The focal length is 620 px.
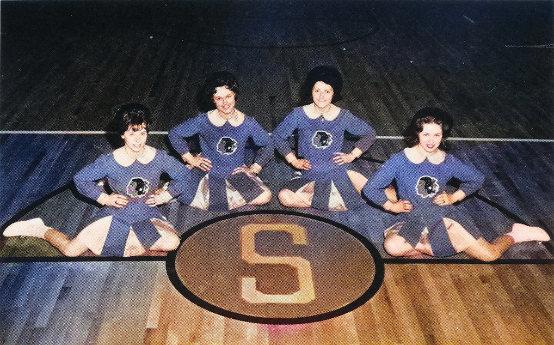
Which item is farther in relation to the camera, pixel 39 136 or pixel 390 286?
pixel 39 136

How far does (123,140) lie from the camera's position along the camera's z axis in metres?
4.51

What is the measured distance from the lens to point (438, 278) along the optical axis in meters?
4.21

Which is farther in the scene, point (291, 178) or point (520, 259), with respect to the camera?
point (291, 178)

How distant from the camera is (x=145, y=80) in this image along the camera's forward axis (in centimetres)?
845

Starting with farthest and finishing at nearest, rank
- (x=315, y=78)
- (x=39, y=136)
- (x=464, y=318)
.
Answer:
(x=39, y=136) → (x=315, y=78) → (x=464, y=318)

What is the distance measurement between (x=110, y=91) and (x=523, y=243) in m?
5.47

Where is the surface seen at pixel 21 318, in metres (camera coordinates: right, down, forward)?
(-1.55, 0.89, 3.76)

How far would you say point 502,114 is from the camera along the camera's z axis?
295 inches

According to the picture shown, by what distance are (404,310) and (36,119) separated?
4813 mm

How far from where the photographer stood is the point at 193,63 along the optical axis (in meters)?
9.18

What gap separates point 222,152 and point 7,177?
6.51 ft

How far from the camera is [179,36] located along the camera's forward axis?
34.7 feet

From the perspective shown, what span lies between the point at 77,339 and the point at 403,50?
7.90m

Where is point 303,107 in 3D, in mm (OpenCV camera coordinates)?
(216, -530, 5051)

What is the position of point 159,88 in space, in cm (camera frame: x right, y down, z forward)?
(-154, -111, 811)

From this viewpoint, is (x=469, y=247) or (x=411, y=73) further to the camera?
(x=411, y=73)

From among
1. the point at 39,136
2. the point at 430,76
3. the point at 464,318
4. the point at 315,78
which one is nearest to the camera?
the point at 464,318

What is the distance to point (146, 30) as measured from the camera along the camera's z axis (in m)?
10.9

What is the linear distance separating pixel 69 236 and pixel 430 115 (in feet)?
9.09

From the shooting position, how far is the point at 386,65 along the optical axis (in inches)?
369

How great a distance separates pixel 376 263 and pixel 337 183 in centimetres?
89

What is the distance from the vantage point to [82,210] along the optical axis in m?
4.96
